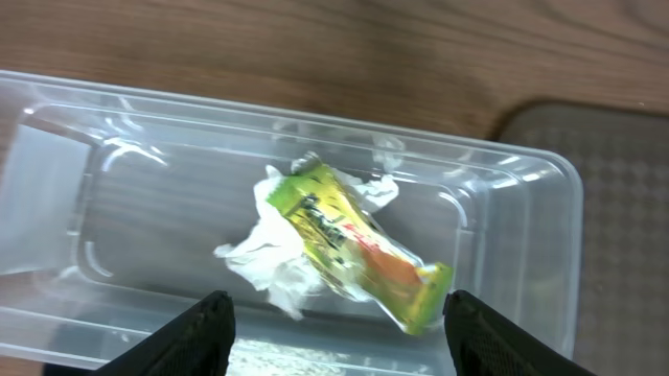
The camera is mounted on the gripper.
| the spot at pixel (176, 132) distance from the spot at pixel (70, 268) (millimetres) | 130 |
| real distance the spot at pixel (336, 248) to the spot at pixel (368, 198) (millimetres) | 45 |
| the spot at pixel (70, 268) depth (from camera) (millimetres) | 253 |
| the spot at pixel (134, 104) / the spot at pixel (318, 160) distance (millimetres) | 115 |
| the spot at pixel (368, 198) depth (from camera) (millimetres) | 240 |
| more distant: the spot at pixel (176, 132) or the spot at pixel (134, 104) | spot at pixel (176, 132) |
| nearer item, the spot at pixel (336, 248) vs the spot at pixel (463, 218) | spot at pixel (336, 248) |
